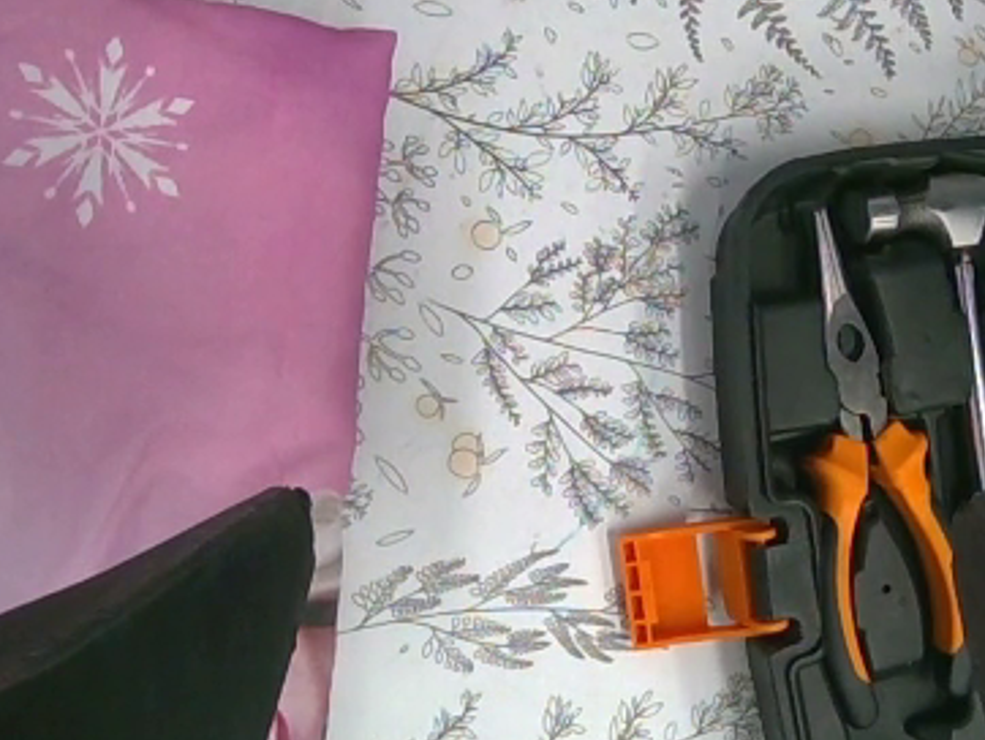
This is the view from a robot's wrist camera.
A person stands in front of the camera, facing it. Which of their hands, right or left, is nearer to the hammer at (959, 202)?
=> left
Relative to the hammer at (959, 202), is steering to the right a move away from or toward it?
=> toward
